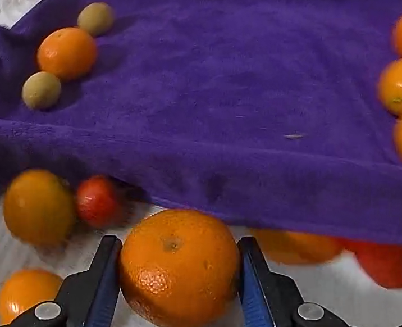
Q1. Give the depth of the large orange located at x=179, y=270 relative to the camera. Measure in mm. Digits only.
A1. 98

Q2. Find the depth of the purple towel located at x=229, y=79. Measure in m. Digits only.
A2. 0.199

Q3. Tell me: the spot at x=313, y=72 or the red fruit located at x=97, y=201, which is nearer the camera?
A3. red fruit located at x=97, y=201

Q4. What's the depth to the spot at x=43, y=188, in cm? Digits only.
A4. 13.7

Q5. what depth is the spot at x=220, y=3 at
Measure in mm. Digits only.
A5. 263

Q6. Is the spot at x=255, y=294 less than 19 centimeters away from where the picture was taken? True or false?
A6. True

